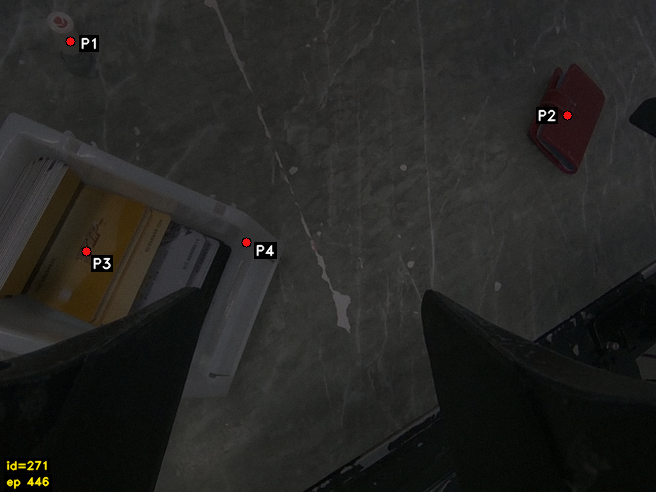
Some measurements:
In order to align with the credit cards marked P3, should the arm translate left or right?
left
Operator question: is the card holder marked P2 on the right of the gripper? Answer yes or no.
yes
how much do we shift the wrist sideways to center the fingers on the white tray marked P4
left: 59 mm
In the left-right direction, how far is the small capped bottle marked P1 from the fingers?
left: 175 mm
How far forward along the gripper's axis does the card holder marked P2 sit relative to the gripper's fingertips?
323 mm
